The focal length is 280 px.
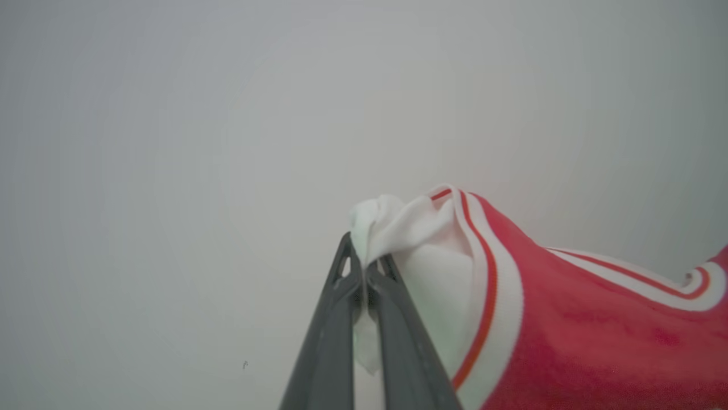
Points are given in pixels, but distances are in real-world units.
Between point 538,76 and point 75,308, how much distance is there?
0.536m

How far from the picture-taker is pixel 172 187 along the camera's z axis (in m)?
0.278

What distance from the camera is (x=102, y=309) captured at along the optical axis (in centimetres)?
27.8

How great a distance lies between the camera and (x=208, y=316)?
28.0 centimetres

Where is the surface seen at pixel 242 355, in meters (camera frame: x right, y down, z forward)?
(-0.120, 0.160, 0.281)

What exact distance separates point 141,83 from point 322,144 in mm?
195

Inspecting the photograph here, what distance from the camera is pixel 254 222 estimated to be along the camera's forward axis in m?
0.277

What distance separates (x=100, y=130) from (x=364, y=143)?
0.266 m

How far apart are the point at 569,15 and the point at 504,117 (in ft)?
0.442

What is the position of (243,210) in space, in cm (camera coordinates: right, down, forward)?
(-11.5, 1.3, 27.7)

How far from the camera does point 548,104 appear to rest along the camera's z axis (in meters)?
0.288

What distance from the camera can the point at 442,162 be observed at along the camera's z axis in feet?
0.930

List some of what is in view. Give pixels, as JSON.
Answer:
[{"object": "bunched white sleeve", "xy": [410, 228]}, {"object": "garment", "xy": [569, 330]}]

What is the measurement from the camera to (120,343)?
0.920ft

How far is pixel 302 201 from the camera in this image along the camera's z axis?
278 mm
